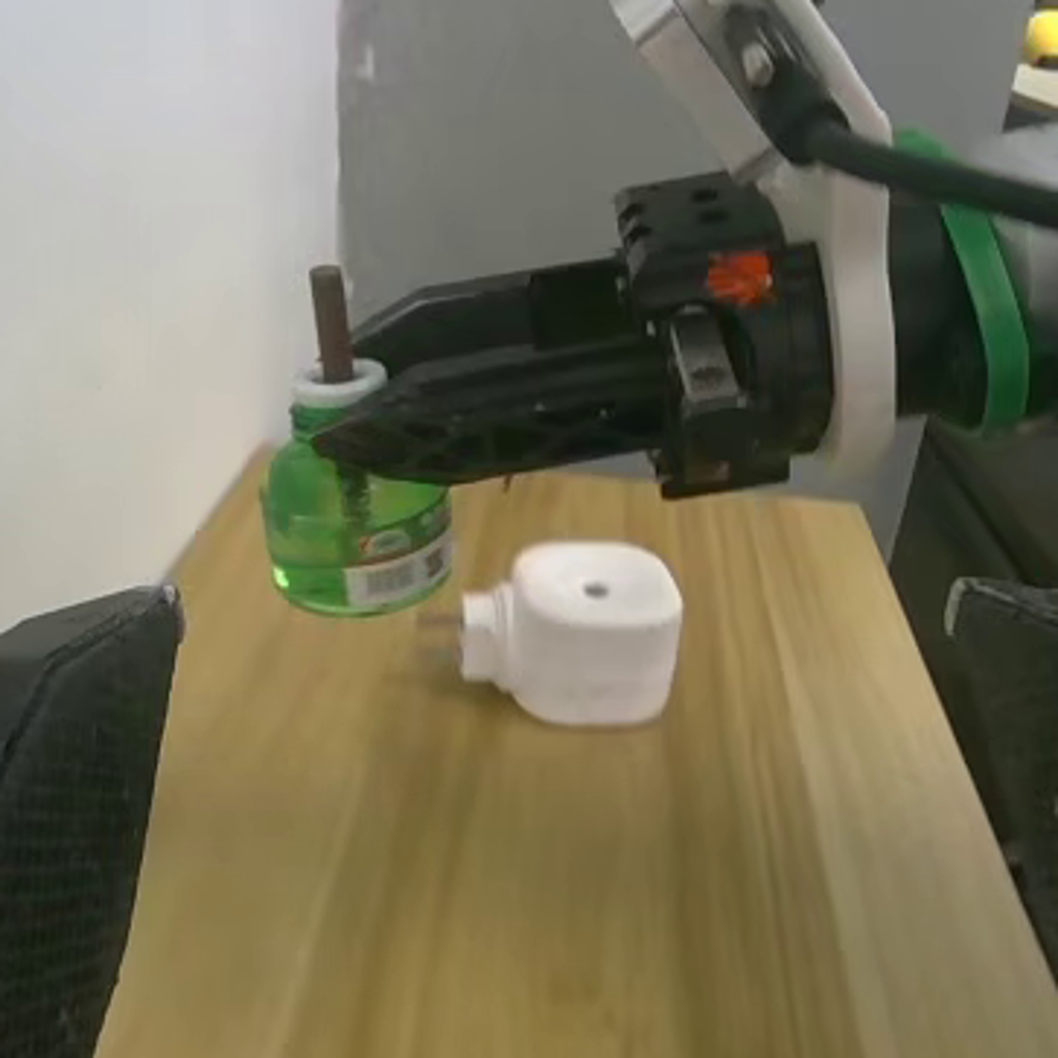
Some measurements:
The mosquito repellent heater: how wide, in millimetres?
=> About 73 mm across.
